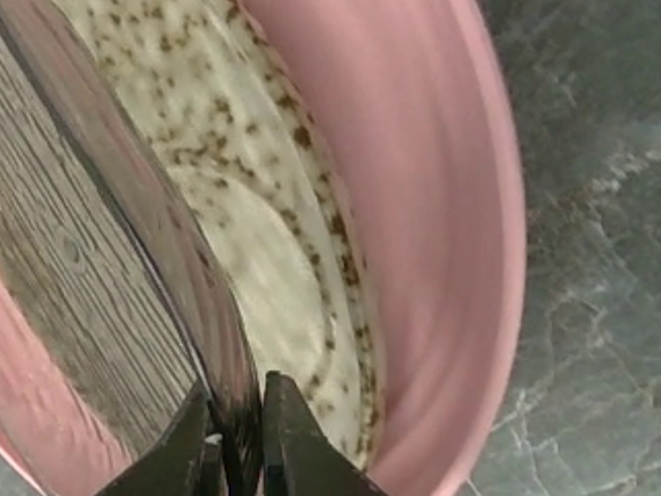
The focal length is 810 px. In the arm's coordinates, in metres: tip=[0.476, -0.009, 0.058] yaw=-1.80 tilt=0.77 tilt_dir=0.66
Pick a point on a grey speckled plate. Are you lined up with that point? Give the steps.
Grey speckled plate: pixel (206, 145)
Where the gripper would land if it went straight down: (335, 332)
Offset right in the image ≈ -0.032 m
Offset up in the image ≈ 0.037 m
Image right, in the arm's axes = (cos(yaw), sin(yaw)) = (cos(-1.80), sin(-1.80)) = (-0.227, -0.974)
Image up, in the arm's axes = (-sin(yaw), cos(yaw)) = (0.974, -0.227)
Move = offset right × image right + offset up × image up = -0.032 × (-0.227, -0.974) + 0.037 × (0.974, -0.227) = (0.043, 0.023) m
Goal = tip + move = (0.476, -0.009) + (0.043, 0.023) = (0.519, 0.014) m
Distance to move = √(0.043² + 0.023²) = 0.049 m
Lined up (within 0.02 m)? 0.049 ≥ 0.02, so no
